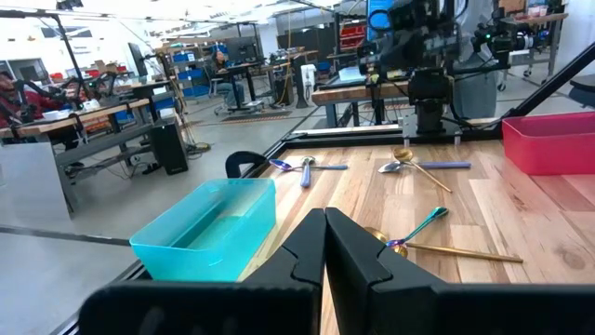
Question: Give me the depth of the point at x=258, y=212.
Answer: 0.41 m

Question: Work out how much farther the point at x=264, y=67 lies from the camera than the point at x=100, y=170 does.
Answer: 1.12 m

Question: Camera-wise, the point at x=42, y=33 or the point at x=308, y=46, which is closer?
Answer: the point at x=42, y=33

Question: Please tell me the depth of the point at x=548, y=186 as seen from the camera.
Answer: 0.45 m

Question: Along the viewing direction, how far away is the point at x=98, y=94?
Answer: 3.36 m

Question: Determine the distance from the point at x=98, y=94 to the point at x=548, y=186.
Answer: 4.04 m

